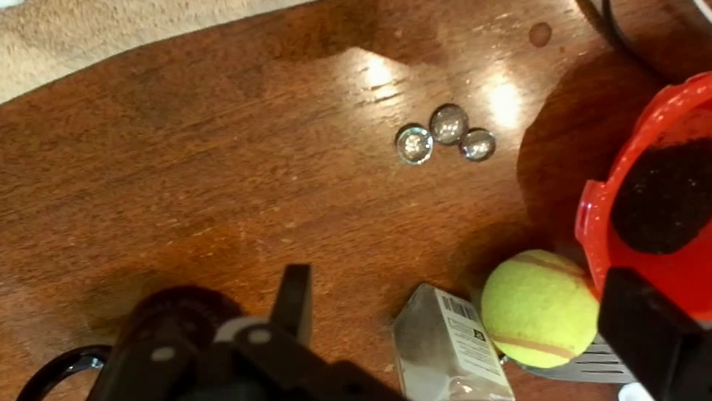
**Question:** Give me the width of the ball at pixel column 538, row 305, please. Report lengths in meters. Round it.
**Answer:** I'd estimate 0.06 m.

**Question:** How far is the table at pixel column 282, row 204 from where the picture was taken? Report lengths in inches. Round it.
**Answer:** The table at pixel column 282, row 204 sits about 12 in away.

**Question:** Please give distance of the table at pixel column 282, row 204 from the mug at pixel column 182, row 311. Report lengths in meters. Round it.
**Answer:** 0.08 m

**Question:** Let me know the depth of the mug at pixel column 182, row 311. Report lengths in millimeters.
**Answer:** It's roughly 294 mm from the lens.

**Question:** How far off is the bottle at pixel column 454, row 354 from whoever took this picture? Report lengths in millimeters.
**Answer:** 274 mm, roughly.

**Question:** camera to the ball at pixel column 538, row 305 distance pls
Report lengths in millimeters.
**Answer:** 274 mm from the camera.

